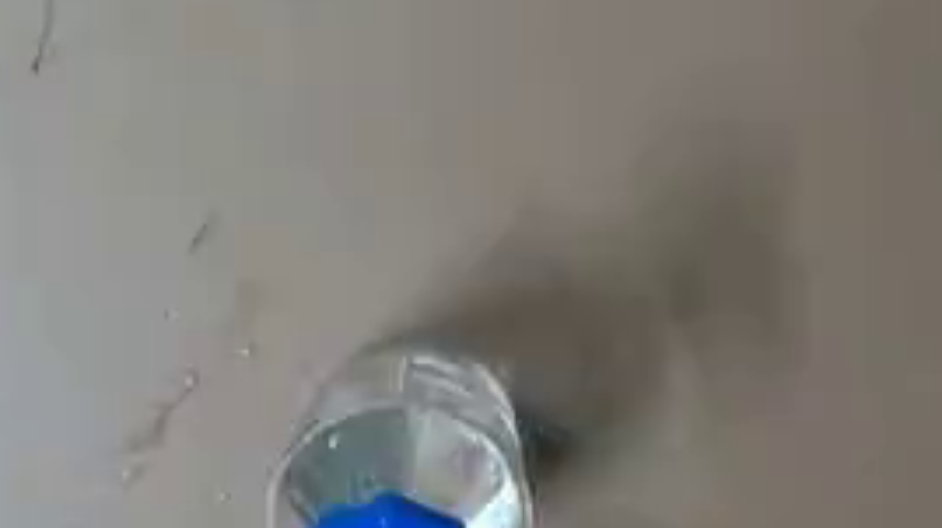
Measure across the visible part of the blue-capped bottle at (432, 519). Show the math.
Actual size ≈ 5.4 cm
Opposite edges: (271, 519), (530, 519)
Size in pixels = 530 - 271 = 259 px
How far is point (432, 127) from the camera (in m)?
0.32
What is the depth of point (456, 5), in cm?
31.2
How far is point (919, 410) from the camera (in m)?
0.34
